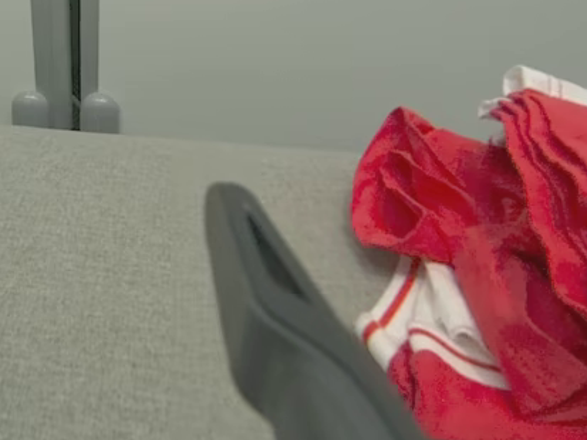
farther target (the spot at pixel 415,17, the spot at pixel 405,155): The spot at pixel 415,17.
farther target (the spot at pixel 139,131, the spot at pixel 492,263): The spot at pixel 139,131.
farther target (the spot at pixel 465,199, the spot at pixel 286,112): The spot at pixel 286,112.
